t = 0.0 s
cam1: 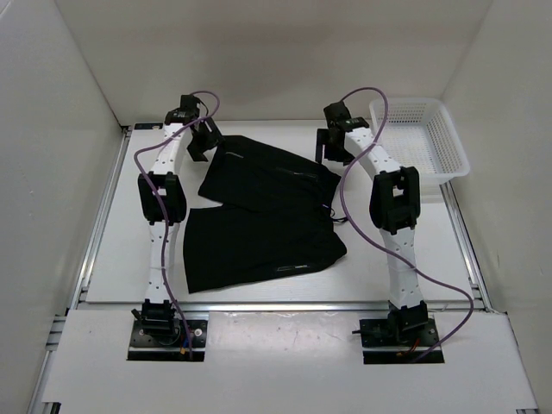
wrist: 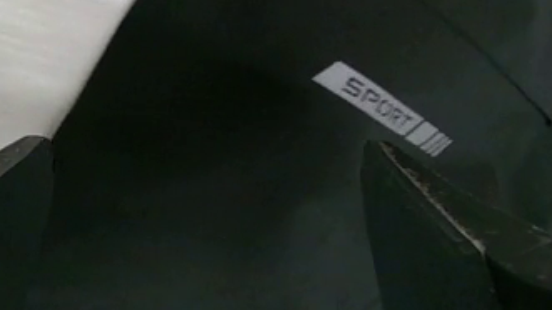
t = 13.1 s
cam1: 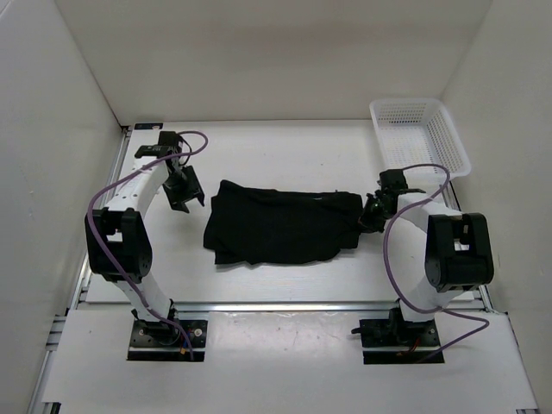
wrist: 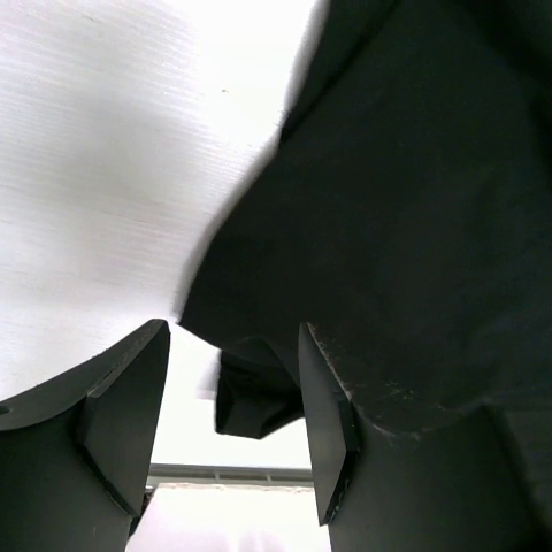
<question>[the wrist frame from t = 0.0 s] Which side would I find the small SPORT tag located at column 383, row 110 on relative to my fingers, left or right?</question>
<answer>right</answer>
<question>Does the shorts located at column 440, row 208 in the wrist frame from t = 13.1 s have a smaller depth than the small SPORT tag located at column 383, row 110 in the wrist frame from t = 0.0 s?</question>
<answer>no</answer>
